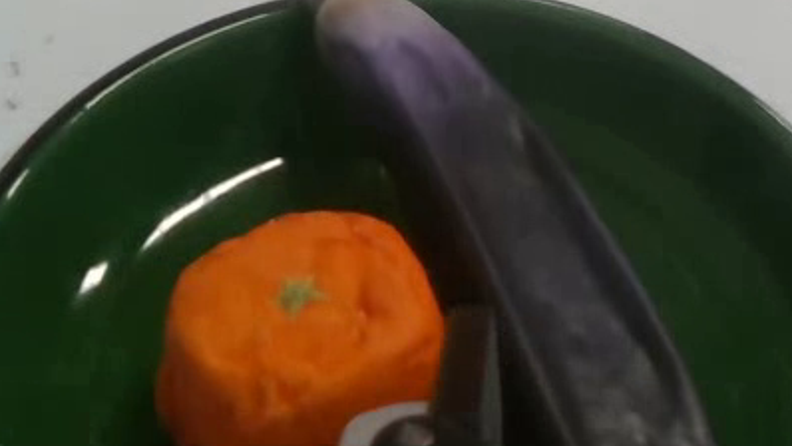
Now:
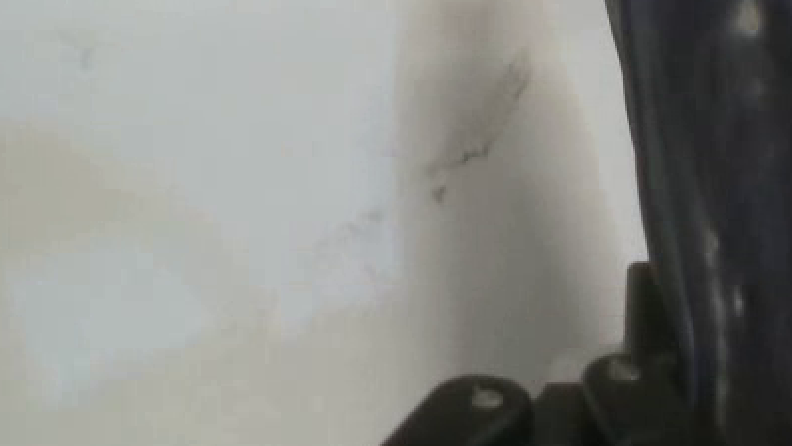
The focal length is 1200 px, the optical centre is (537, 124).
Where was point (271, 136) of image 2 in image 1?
out of view
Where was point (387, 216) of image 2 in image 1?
out of view
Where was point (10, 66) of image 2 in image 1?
out of view
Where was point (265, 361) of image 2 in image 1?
out of view
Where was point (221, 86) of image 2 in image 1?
out of view
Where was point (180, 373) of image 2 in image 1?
out of view
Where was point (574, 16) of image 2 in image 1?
out of view
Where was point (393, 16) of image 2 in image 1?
out of view
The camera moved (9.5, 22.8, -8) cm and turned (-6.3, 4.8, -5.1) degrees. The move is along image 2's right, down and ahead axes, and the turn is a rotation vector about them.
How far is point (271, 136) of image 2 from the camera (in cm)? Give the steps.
In image 1: out of view, so can't triangulate
Depth: about 26.1 cm
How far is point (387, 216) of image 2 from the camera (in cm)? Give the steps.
In image 1: out of view, so can't triangulate
Depth: about 25.8 cm
